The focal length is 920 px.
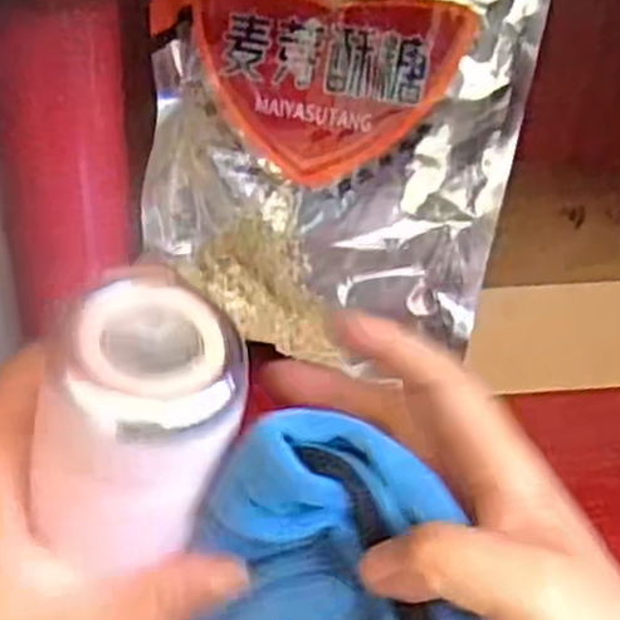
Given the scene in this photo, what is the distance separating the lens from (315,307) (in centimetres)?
50.2

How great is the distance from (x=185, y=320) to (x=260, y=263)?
250mm

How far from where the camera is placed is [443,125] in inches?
17.92

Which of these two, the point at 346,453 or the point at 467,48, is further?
the point at 467,48

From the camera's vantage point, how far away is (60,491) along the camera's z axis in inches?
10.94

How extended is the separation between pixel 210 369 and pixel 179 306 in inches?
1.00

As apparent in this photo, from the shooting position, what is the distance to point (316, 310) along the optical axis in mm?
502

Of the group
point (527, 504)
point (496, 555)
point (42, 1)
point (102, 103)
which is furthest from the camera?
point (102, 103)

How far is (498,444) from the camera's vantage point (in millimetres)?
299

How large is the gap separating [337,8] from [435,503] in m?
0.27

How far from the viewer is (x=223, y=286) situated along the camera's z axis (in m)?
0.51

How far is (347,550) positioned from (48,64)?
0.29m

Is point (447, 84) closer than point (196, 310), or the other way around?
point (196, 310)

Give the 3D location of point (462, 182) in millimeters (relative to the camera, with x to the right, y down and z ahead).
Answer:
(73, -61, 454)

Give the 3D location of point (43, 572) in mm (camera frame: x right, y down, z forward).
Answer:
(-83, 82, 277)

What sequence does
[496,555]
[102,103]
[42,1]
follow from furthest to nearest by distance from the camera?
[102,103] → [42,1] → [496,555]

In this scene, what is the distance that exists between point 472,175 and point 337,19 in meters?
0.10

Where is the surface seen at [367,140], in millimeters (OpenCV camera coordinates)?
(29, -86, 471)

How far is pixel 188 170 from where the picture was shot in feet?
1.68

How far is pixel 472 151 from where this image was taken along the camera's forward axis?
0.45 m

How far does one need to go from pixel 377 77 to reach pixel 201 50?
3.65 inches

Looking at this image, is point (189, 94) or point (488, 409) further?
point (189, 94)

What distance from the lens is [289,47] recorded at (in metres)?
0.47
